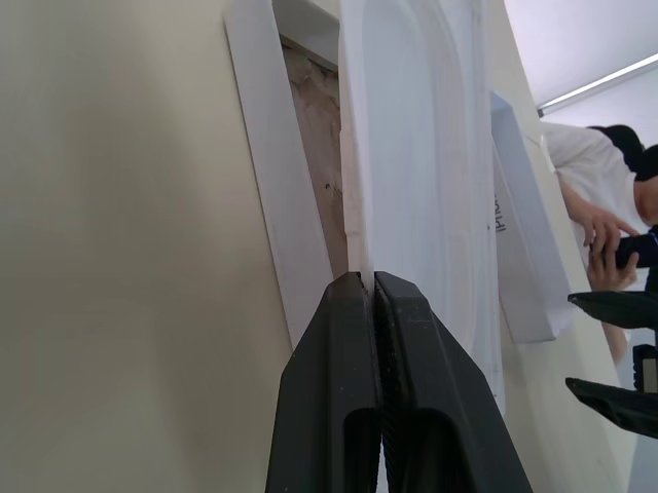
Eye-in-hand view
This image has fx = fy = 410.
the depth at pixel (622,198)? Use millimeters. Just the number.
944
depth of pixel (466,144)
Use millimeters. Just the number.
184
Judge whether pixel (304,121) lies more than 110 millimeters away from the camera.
yes
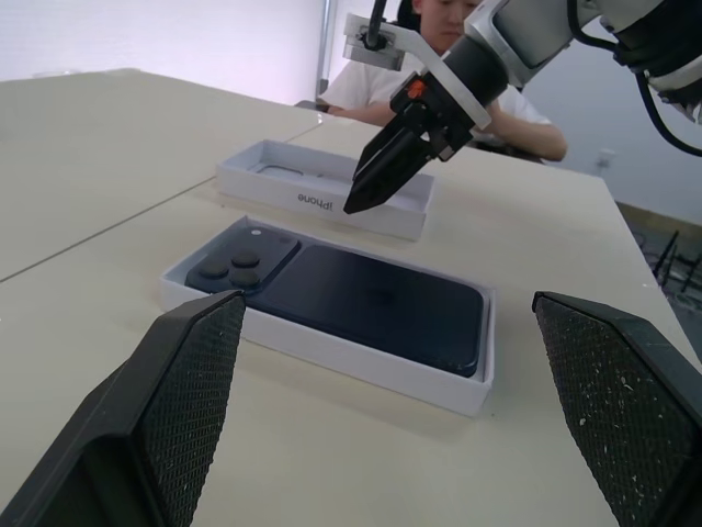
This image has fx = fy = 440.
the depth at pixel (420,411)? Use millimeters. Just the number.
208
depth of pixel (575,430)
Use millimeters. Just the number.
87
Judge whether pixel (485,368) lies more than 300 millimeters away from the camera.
no
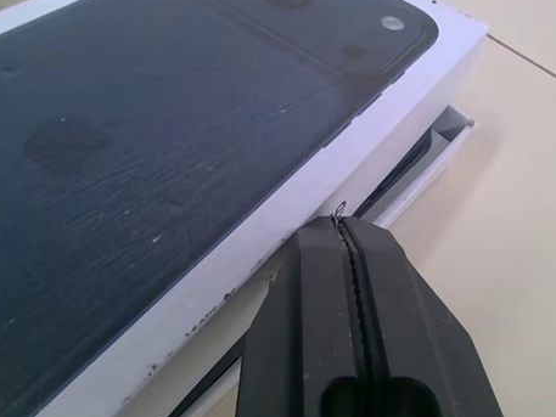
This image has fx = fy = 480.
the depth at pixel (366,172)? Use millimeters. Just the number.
110
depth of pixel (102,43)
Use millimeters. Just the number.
120
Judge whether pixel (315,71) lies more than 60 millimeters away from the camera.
yes
